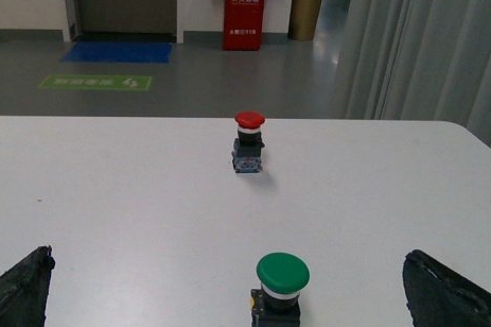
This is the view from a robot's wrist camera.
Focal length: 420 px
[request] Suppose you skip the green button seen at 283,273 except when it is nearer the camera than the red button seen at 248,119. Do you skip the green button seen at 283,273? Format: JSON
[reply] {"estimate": "no"}
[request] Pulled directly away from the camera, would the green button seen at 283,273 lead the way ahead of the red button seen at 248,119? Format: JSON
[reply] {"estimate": "no"}
